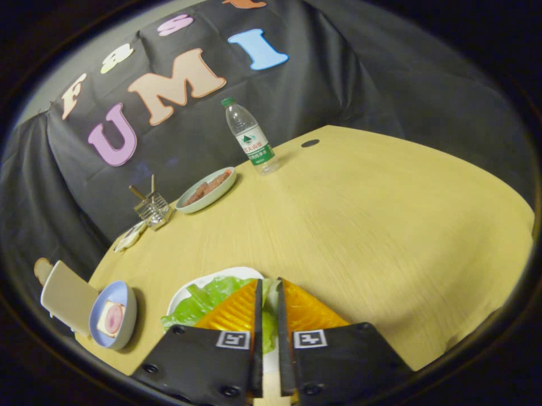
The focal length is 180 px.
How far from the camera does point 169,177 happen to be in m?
0.758

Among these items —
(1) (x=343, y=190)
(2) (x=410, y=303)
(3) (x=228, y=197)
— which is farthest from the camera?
(3) (x=228, y=197)

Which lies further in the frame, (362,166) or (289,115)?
(289,115)

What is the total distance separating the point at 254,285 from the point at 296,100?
72.5 cm

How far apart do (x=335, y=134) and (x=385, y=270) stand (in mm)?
460

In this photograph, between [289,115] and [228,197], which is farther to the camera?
[289,115]

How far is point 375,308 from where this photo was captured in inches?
4.04

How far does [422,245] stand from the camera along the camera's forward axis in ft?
0.407

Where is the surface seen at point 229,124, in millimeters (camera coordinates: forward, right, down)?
(395, -98, -213)

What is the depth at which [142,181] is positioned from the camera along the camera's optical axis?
2.433 feet

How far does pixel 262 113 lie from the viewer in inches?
26.13

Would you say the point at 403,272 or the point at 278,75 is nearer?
the point at 403,272

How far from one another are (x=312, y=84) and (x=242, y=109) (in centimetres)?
40.9

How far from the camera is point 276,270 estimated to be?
0.622ft

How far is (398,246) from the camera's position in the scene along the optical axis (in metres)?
0.138

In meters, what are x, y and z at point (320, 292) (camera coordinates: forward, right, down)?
(0.141, 0.044, 0.090)

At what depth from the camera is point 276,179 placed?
394 millimetres

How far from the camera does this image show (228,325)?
78 millimetres

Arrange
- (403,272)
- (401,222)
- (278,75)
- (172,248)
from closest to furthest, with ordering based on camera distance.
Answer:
(403,272), (401,222), (172,248), (278,75)

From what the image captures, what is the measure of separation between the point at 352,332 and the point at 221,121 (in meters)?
0.801

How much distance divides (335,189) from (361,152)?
0.442 feet

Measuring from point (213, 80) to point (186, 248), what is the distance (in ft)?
2.368

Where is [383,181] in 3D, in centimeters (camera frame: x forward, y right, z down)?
(22.3, 15.7, -3.6)
